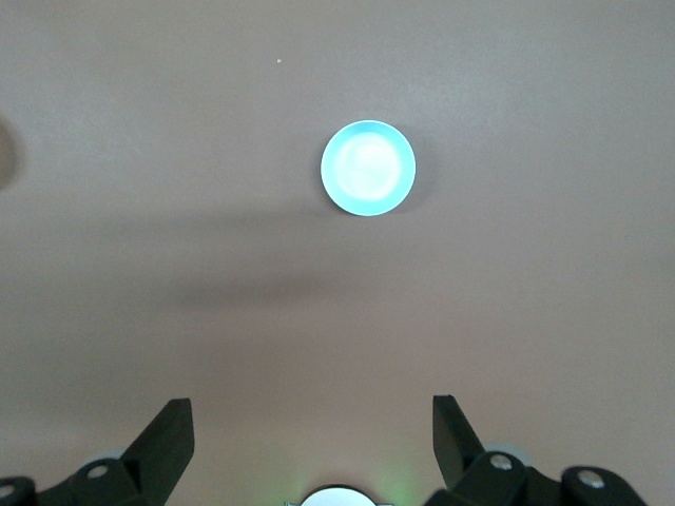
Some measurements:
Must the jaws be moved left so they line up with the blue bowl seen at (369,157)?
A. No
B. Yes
A
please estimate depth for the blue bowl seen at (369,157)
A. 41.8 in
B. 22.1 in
B
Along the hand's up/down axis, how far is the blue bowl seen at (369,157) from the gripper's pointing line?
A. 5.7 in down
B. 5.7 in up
B
